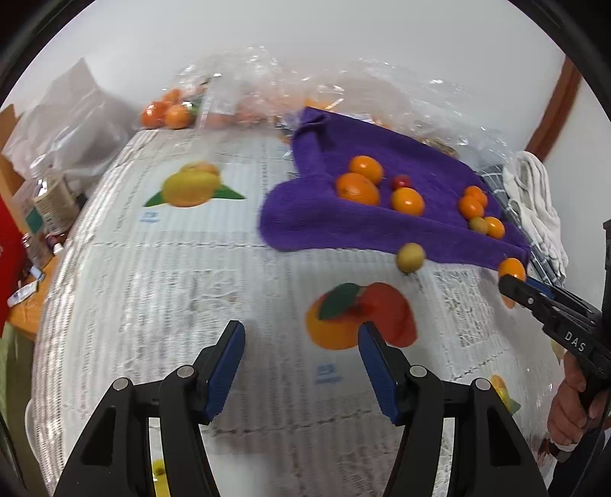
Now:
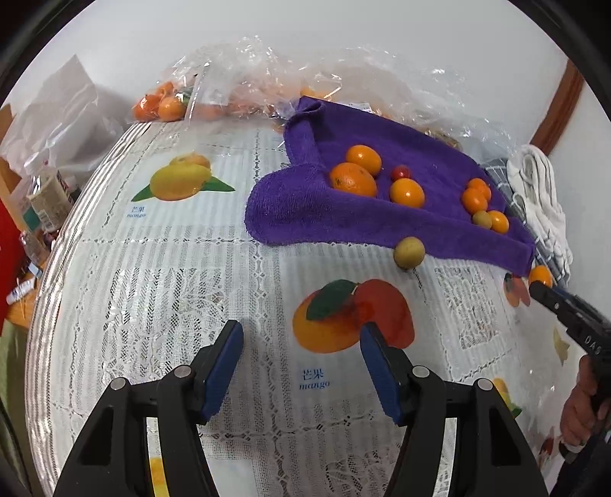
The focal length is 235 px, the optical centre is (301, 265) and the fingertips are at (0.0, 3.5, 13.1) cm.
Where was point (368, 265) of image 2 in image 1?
[372, 269]
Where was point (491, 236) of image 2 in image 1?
[487, 241]
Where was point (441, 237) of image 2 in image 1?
[438, 242]
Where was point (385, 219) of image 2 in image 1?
[387, 227]
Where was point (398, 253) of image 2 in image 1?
[399, 258]
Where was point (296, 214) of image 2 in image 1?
[306, 222]
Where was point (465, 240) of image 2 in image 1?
[462, 245]
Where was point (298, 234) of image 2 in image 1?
[308, 240]
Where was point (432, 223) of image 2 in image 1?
[431, 230]
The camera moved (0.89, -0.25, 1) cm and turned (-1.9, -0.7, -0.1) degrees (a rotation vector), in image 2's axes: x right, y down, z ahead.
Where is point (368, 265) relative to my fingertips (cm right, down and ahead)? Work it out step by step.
In image 1: (372, 269)
Lens distortion: small
With the camera's turn undone = (372, 269) rotated by (1.9, 0.7, 0.1) degrees = (375, 261)
Disparity in x = 375 - 368 = 7 px, too small to triangulate
Depth ~ 16.6 cm
Right of the camera = (x - centre x) * depth / focal length = (368 - 301) * 16.6 / 235 = 4.7 cm
Down from the camera = (y - centre y) * depth / focal length = (265 - 265) * 16.6 / 235 = 0.0 cm
Offset = (right, down, depth) - fingertips = (4.7, 0.0, 16.6) - (0.0, 3.5, 13.1) = (4.7, -3.5, 3.5) cm
Between the fingers? no
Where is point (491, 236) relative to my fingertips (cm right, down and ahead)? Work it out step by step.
In image 1: (487, 241)
Lens distortion: too large to triangulate
Depth ~ 18.1 cm
Right of the camera ~ 19.4 cm
Down from the camera ~ -3.0 cm
Offset = (right, down, depth) - fingertips = (19.4, -3.0, 18.1) - (0.0, 3.5, 13.1) = (19.4, -6.5, 5.0) cm
Between the fingers? no
